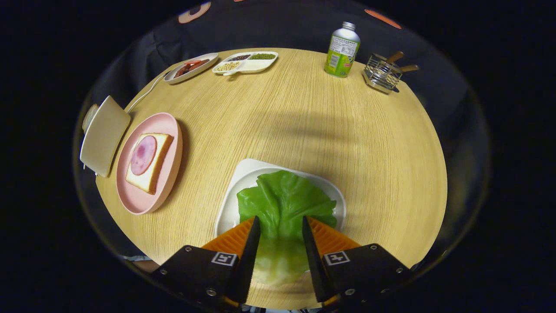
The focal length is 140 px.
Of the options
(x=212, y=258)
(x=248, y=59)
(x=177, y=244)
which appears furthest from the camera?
(x=248, y=59)

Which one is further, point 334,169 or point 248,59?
point 248,59

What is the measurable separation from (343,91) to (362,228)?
279 mm

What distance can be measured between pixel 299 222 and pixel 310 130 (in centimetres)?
14.2

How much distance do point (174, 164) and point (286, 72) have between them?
0.302 m

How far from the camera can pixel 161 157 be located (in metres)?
0.175

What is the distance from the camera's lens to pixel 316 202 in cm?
14.2

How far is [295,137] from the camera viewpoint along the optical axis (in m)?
0.198

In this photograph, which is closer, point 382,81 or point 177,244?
point 177,244

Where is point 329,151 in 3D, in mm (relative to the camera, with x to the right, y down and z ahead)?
(70, -9, 187)

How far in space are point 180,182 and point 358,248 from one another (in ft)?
0.766

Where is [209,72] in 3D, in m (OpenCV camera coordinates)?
(-0.196, -0.276, 0.304)

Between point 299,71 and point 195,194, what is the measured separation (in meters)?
0.343

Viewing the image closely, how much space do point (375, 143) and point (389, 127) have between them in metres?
0.065

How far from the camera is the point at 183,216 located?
15.6 centimetres

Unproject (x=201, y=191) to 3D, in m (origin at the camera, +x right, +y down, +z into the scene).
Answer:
(-0.108, 0.054, 0.173)

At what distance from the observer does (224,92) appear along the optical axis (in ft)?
0.823

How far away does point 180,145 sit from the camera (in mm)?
178

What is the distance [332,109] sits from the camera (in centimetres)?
21.7

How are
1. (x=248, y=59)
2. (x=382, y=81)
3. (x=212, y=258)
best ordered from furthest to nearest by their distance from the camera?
(x=248, y=59), (x=382, y=81), (x=212, y=258)

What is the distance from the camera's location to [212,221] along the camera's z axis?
0.155 meters

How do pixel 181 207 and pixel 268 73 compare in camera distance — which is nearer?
pixel 181 207

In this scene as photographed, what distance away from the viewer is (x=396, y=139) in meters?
0.189
